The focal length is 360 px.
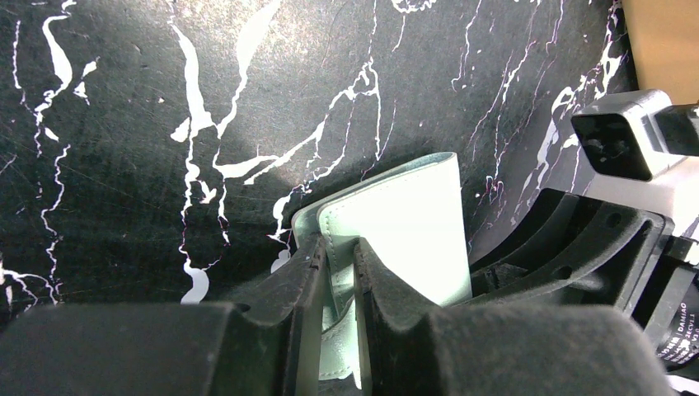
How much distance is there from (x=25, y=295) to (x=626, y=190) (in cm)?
26.5

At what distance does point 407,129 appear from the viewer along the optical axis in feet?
0.518

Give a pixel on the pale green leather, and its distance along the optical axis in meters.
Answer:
(405, 222), 0.154 meters

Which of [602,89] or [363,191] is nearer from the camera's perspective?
[363,191]

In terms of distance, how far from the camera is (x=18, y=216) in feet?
0.312

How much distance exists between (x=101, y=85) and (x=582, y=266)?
19.0 cm

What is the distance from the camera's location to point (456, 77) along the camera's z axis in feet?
0.532

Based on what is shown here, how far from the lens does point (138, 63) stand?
97 mm

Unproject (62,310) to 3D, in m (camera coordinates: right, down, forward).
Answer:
(-0.027, 0.010, 0.033)

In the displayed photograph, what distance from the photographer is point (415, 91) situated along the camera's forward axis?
152mm

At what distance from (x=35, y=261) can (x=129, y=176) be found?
0.035 m

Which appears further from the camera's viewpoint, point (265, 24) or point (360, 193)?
point (360, 193)

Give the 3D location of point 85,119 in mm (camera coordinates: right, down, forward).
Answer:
(-70, -22, 95)

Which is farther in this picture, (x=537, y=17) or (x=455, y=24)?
(x=537, y=17)

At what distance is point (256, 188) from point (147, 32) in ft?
0.189

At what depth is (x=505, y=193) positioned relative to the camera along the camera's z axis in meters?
0.219

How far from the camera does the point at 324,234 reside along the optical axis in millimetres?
139

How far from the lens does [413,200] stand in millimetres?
153
